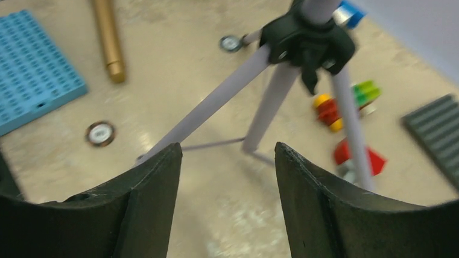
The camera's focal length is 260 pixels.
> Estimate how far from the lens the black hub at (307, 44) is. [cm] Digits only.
16.0
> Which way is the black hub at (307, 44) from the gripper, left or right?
right
